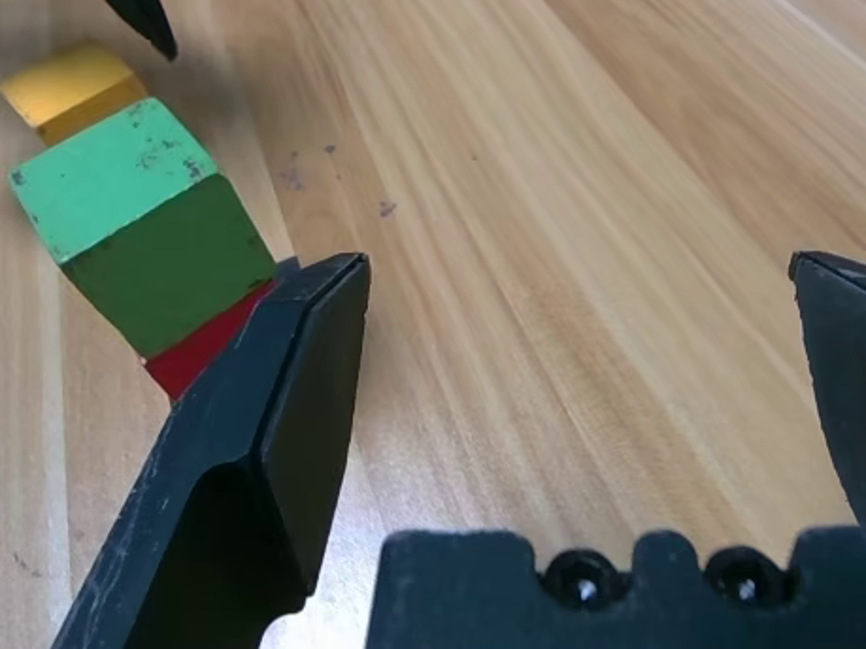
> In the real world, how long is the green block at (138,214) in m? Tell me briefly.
0.055 m, roughly.
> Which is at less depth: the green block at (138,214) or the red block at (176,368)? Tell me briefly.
The green block, it seems.
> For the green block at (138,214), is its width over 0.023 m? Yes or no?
Yes
